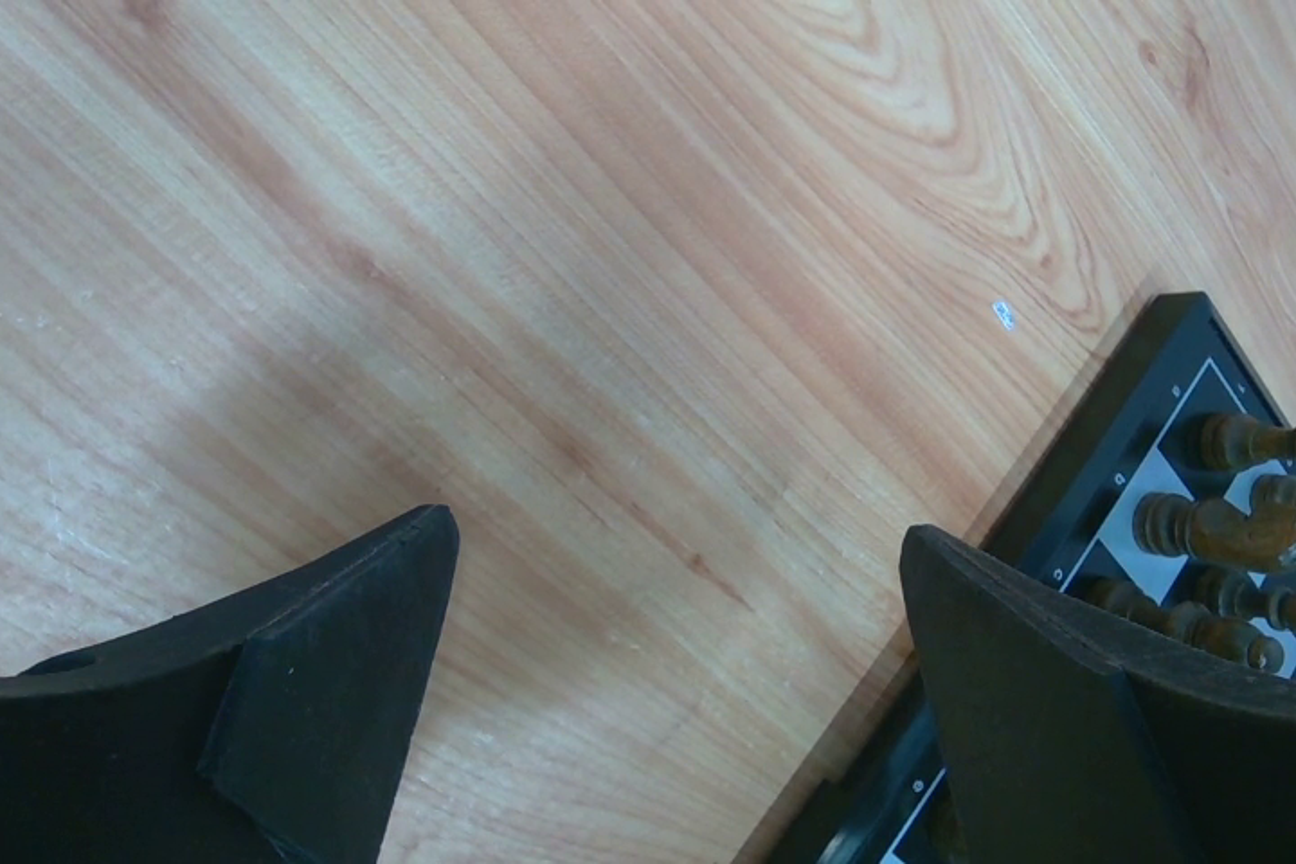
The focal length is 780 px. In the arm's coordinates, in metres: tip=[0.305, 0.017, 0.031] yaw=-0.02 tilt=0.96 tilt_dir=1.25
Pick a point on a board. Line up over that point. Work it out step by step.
Board: pixel (1178, 378)
Where the gripper would land: (636, 525)
Offset right in the image ≈ 0.150 m
Offset up in the image ≈ 0.040 m
Image right, in the arm's axes = (cos(yaw), sin(yaw)) = (cos(-0.02), sin(-0.02)) = (1.000, -0.020)
Image up, in the arm's axes = (-sin(yaw), cos(yaw)) = (0.020, 1.000)
Move = offset right · image right + offset up · image up = 0.150 · (1.000, -0.020) + 0.040 · (0.020, 1.000) = (0.151, 0.037) m
Goal = tip + move = (0.305, 0.017) + (0.151, 0.037) = (0.456, 0.054) m
Distance to move = √(0.151² + 0.037²) = 0.155 m
Already lined up (within 0.02 m)? 0.155 ≥ 0.02, so no
